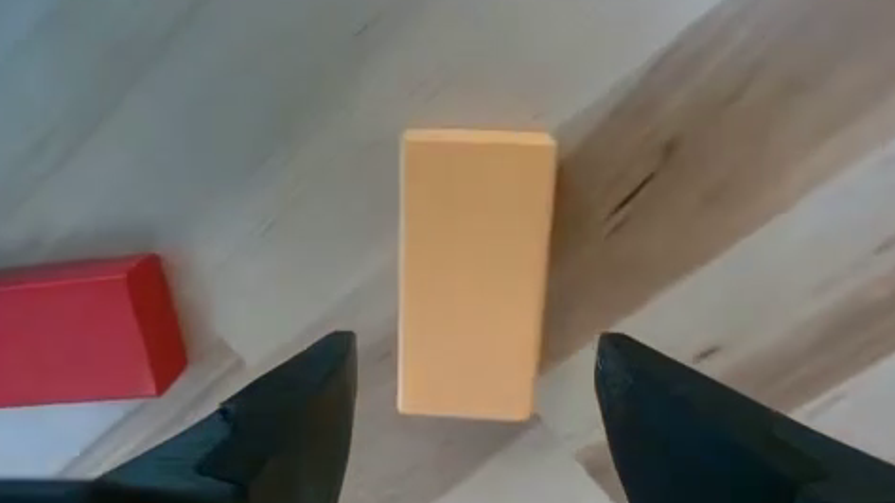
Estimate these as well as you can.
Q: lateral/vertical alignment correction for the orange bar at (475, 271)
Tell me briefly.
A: Slide 0.1 inches left and 0.4 inches up.
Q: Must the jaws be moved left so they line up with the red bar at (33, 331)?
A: Yes.
